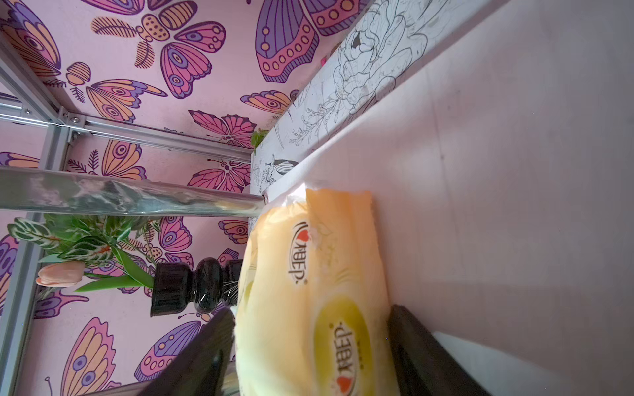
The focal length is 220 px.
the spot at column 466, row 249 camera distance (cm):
8
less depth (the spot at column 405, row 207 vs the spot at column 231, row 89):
spot at column 405, row 207
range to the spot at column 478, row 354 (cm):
7
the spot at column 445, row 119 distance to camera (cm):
9
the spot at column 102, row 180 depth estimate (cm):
19
